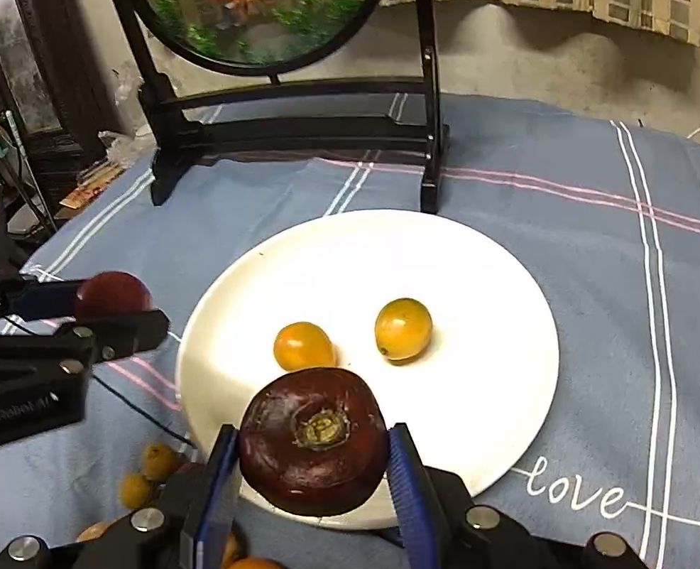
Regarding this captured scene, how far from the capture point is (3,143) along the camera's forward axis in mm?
1398

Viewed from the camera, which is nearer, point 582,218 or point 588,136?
point 582,218

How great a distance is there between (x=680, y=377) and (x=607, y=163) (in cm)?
26.7

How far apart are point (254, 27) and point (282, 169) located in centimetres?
17.5

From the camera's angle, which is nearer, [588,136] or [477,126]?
[588,136]

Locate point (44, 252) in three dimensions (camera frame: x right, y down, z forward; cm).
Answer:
(-39.2, -5.1, 46.4)

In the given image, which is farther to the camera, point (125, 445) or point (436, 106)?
point (436, 106)

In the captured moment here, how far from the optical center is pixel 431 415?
0.858 feet

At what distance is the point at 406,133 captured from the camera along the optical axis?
0.446 meters

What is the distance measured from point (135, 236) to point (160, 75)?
0.217 m

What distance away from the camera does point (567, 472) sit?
0.727 ft

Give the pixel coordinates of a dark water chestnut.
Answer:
(314, 452)

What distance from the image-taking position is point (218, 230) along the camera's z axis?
437 millimetres

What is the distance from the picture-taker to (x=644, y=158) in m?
0.411

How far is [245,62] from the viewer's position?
0.435 m

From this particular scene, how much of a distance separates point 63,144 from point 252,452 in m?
1.761

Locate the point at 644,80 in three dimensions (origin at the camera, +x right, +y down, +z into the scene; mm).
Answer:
(689, -489, 765)

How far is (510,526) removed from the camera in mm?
69
